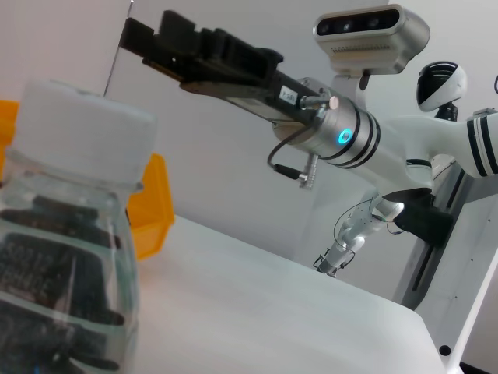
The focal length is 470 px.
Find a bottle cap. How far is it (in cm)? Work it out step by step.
Location: (76, 132)
Edge pixels: (71, 172), (96, 95)
Span in the image = √((96 - 71)² + (172 - 95)²) = 81 px
Actual span ≈ 1.8 cm
Distance from the camera = focal length × actual span / span in the image = 470 × 1.8 / 81 = 10.4 cm
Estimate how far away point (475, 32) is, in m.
2.34
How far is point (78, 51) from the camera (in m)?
0.71
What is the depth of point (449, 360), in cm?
185.4
